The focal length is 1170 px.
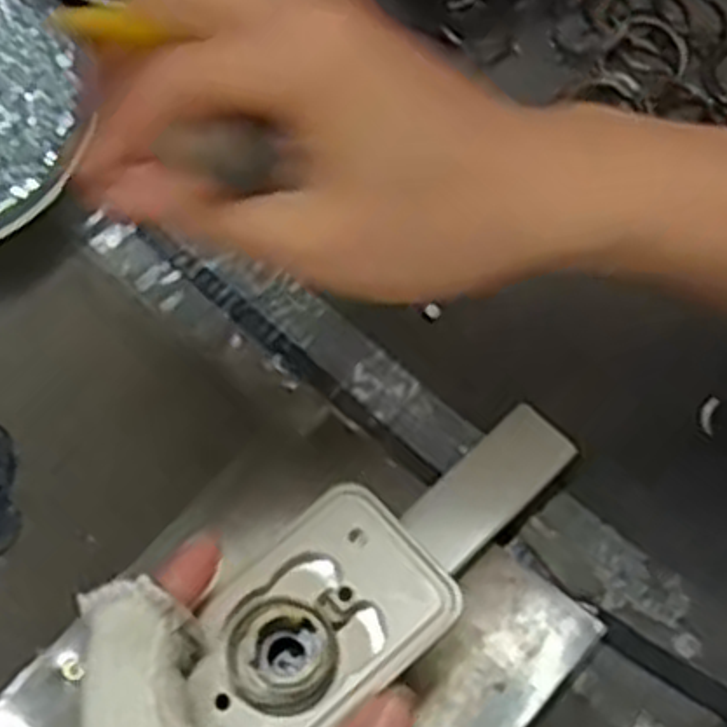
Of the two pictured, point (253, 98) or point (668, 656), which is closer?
point (253, 98)

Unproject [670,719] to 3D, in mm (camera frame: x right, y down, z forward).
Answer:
(94, 109, 366)

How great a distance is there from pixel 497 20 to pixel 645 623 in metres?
0.246

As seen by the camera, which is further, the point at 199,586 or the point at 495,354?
the point at 495,354

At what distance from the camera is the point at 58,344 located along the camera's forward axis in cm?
42.1

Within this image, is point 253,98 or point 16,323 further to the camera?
point 16,323

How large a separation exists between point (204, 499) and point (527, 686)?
4.77 inches

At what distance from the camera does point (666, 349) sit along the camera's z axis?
0.412 metres

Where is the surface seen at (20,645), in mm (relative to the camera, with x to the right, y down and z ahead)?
(-109, 90, 375)

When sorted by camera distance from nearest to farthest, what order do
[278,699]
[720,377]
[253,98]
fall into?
[253,98] < [278,699] < [720,377]

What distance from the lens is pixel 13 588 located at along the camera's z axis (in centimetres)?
38.3

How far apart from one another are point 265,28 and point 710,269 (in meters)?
0.126

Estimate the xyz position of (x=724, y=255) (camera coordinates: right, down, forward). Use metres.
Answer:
(0.090, -0.027, 0.293)

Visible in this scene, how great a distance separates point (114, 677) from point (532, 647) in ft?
0.451

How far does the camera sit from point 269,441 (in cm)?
40.5

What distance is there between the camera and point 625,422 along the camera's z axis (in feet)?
1.360

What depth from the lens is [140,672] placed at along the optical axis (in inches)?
11.14

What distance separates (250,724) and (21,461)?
144 mm

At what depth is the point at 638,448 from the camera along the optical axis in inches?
16.28

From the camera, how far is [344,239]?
0.902ft

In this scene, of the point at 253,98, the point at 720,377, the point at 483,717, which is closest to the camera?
the point at 253,98

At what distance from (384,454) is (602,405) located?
3.21 inches

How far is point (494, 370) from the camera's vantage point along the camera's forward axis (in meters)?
0.417
